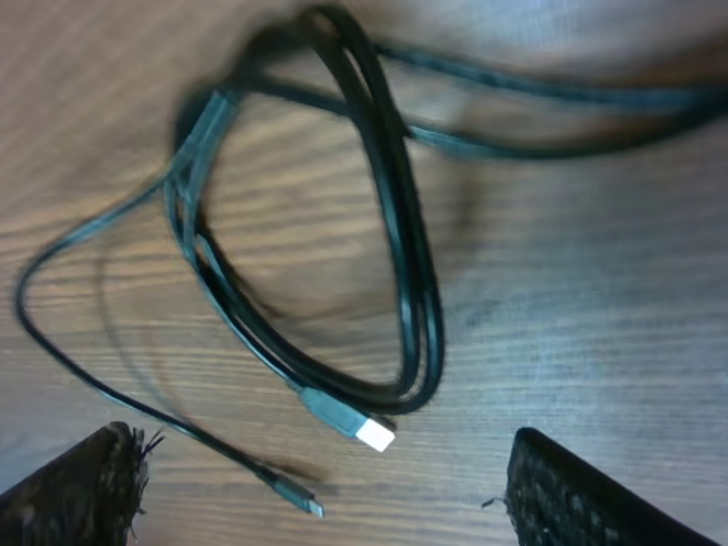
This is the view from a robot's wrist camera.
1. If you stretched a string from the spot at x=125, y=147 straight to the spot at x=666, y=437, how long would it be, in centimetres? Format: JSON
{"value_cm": 22.0}
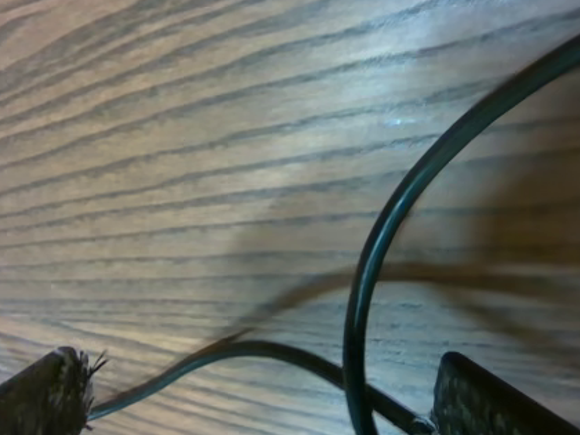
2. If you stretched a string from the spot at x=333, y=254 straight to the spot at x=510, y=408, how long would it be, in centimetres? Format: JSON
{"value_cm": 6.9}
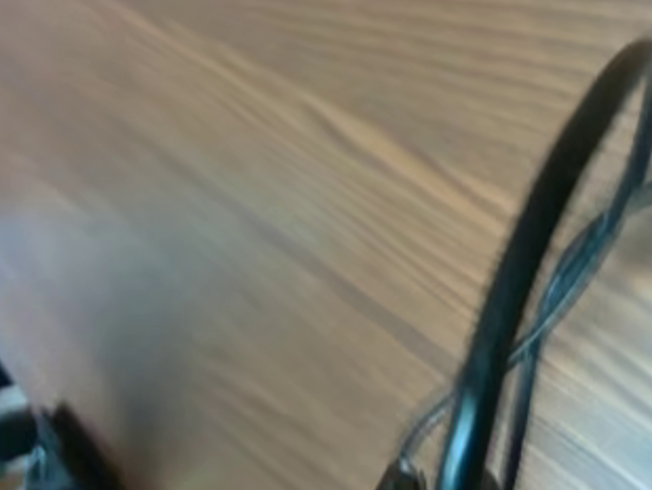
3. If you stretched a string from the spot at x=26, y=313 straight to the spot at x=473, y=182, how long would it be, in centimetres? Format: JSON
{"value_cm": 55.3}
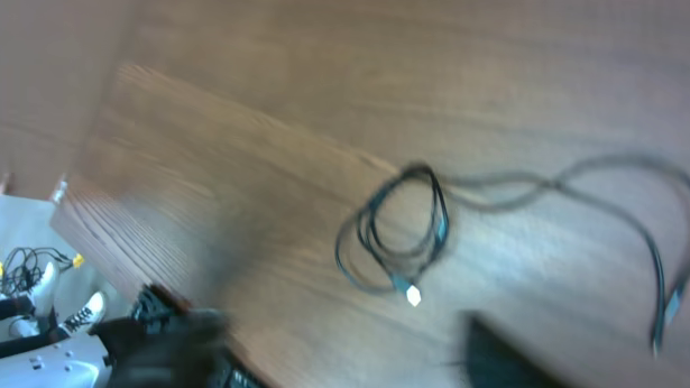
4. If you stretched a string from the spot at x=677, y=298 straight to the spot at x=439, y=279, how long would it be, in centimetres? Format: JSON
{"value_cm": 23.2}
